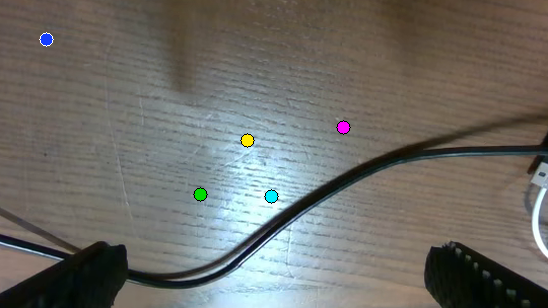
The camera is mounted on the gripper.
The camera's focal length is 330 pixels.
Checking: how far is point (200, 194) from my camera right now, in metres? roughly 0.169 m
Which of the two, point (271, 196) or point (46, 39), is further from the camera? point (271, 196)
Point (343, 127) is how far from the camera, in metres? roughly 0.155 m
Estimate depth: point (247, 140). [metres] roughly 0.156 m
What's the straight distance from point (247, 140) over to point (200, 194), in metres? roughly 0.039 m
